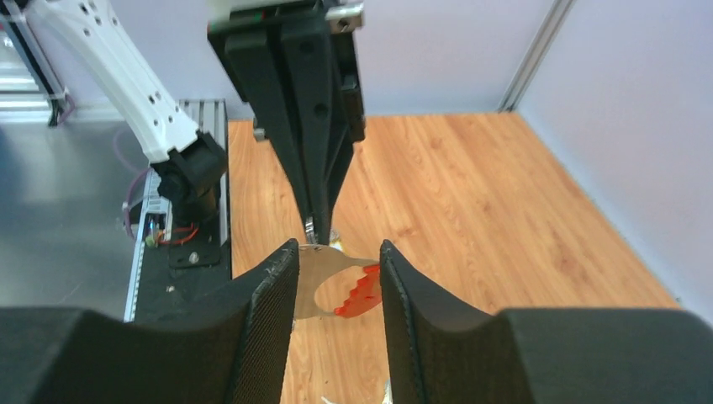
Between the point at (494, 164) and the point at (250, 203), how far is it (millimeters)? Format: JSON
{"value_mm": 511}

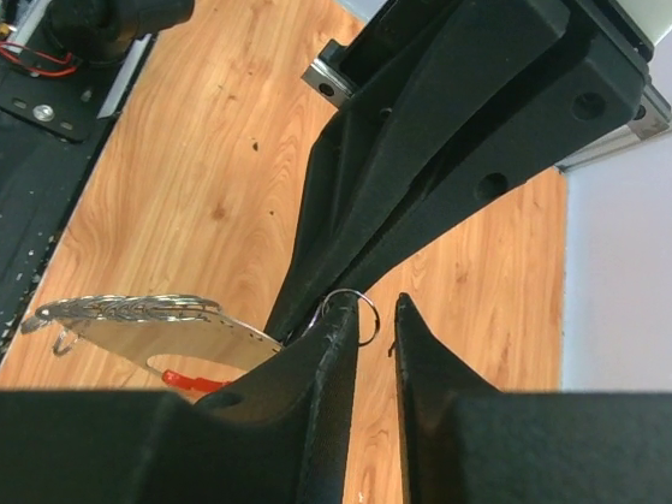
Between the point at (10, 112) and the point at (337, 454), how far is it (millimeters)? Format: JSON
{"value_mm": 449}

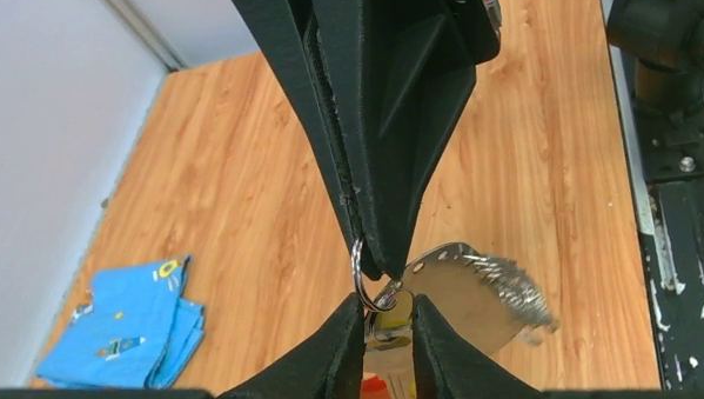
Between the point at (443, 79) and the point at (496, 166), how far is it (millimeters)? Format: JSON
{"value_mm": 394}

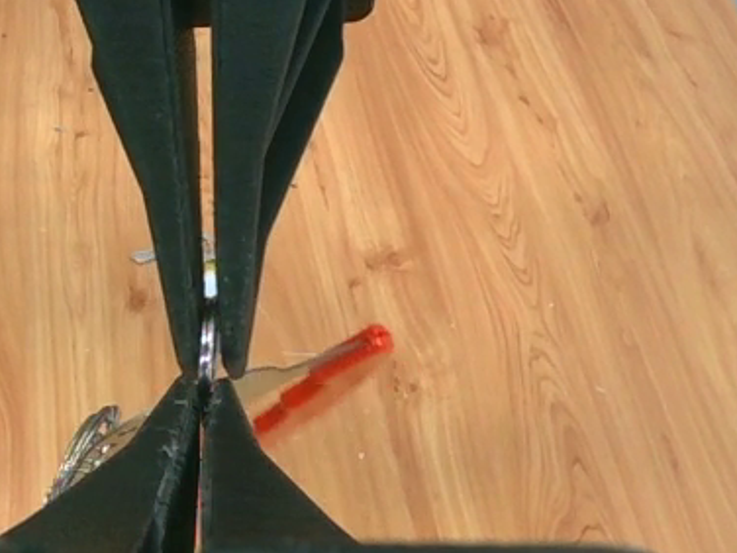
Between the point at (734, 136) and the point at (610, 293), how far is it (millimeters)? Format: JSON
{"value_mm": 227}

